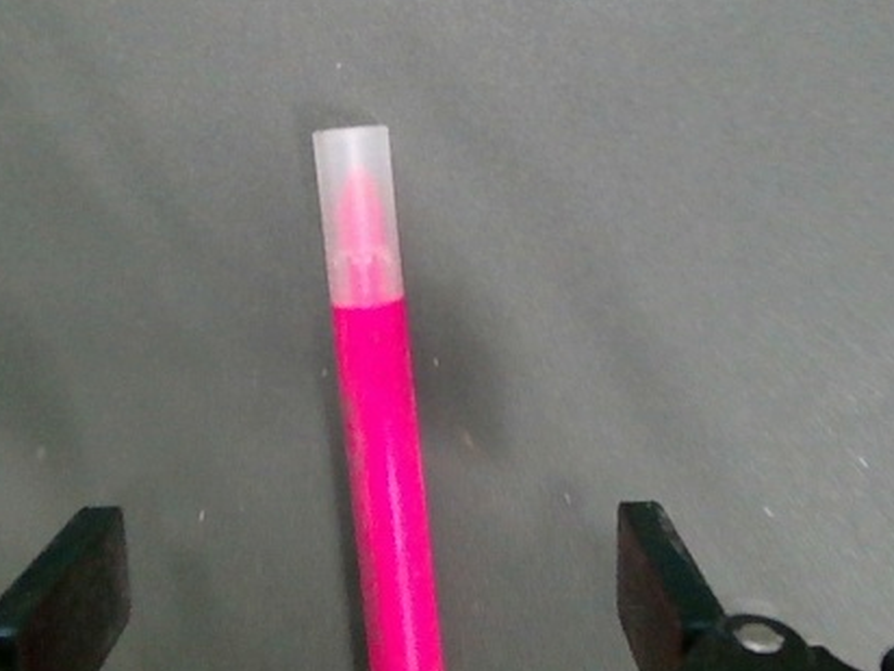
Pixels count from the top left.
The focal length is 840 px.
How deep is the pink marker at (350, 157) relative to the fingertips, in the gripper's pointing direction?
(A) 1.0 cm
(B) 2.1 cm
(A) 1.0 cm
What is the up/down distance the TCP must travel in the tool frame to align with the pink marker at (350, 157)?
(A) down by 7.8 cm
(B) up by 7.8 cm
(B) up by 7.8 cm
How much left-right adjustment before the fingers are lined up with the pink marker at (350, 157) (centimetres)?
left by 0.5 cm
